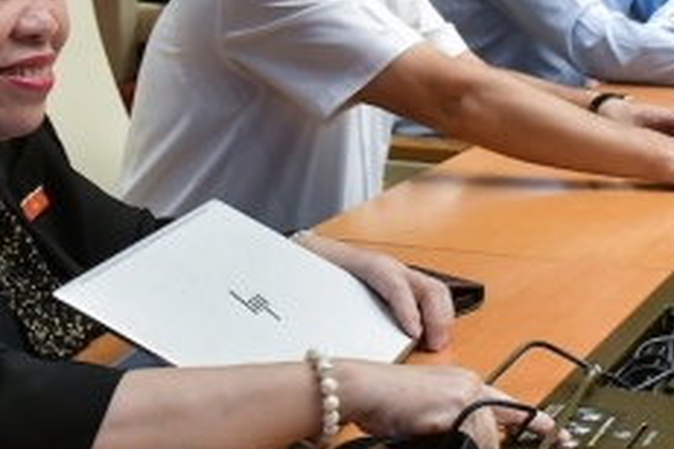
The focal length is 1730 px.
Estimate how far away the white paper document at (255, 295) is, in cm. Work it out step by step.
Edge pixels: (56, 293), (410, 348)
Physical size ≈ 24.4 cm
Size in pixels = √((410 − 56)² + (348 − 293)²) = 358 px
Distance = focal length × physical size / size in pixels = 1730 × 24.4 / 358 = 117.9 cm
